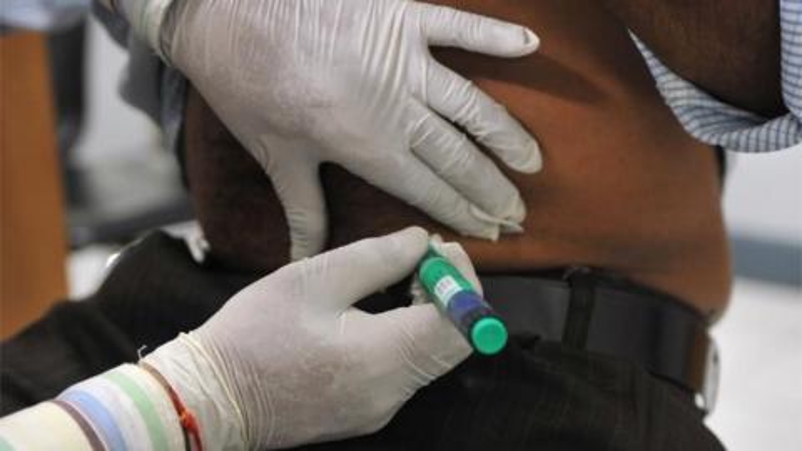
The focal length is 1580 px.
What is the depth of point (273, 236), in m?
0.87
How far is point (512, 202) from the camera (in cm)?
81.9
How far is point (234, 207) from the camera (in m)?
0.87
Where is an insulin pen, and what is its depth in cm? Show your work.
Position in the image: (461, 304)
Opposite edges: (423, 256), (500, 351)
Size in the image = √((500 - 423)² + (351 - 256)²) = 122 px
Real size ≈ 5.4 cm
Depth = focal length × real size / size in the image = 1580 × 5.4 / 122 = 69.9 cm
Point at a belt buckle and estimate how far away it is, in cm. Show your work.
Position in the image: (710, 380)
Opposite edges: (705, 413), (714, 339)
Size in the image = √((714 - 705)² + (413 - 339)²) = 75 px
Real size ≈ 4.3 cm
Depth = focal length × real size / size in the image = 1580 × 4.3 / 75 = 90.6 cm
